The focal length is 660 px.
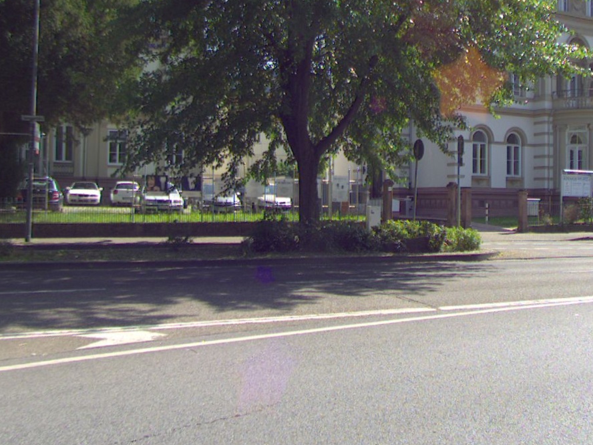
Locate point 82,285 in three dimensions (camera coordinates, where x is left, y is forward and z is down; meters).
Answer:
(3.40, 10.76, 0.96)

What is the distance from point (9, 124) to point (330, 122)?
11.5 m

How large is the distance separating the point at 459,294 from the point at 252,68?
388 inches

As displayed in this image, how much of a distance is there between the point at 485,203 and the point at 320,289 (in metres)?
27.8

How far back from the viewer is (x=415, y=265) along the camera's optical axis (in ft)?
47.1

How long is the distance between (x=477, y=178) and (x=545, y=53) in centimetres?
2122

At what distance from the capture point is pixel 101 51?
22.7 meters

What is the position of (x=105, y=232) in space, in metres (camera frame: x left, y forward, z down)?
(6.28, 22.10, 0.32)

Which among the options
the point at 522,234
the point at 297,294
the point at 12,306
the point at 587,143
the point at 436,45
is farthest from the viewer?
the point at 587,143

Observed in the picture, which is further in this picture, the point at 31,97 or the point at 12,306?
the point at 31,97

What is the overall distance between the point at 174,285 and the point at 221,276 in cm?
153

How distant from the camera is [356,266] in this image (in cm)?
1416

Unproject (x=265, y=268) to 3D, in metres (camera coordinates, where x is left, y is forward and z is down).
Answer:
(0.62, 13.46, 0.89)

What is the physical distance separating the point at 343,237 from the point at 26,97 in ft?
40.0

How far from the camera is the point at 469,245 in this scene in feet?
57.5

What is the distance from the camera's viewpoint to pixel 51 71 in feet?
72.1

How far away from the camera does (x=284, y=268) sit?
13.5 m

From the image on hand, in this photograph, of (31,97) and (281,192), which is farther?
(281,192)

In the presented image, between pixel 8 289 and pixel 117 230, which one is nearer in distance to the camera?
pixel 8 289

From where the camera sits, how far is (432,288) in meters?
10.5

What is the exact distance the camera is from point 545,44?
15.7 meters

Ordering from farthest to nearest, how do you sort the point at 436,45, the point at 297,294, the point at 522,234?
the point at 522,234
the point at 436,45
the point at 297,294

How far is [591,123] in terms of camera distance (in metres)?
36.1
